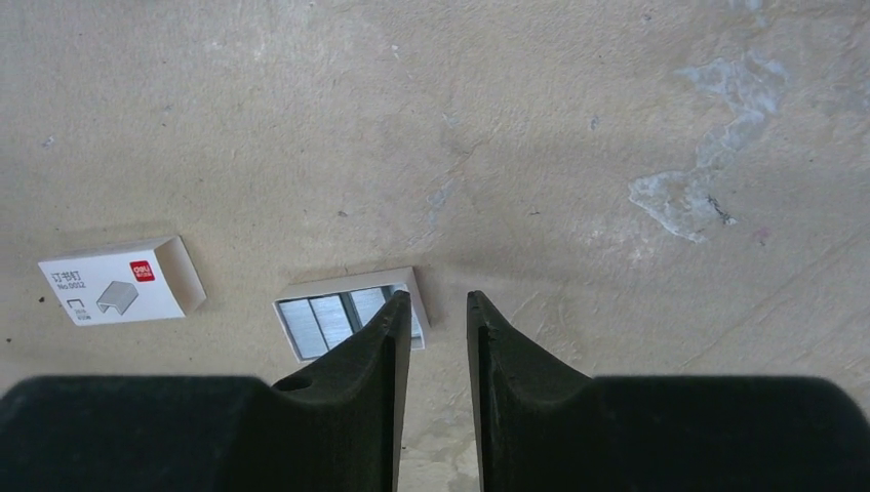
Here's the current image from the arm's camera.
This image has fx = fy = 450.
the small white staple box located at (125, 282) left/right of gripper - left
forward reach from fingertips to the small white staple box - 17 mm
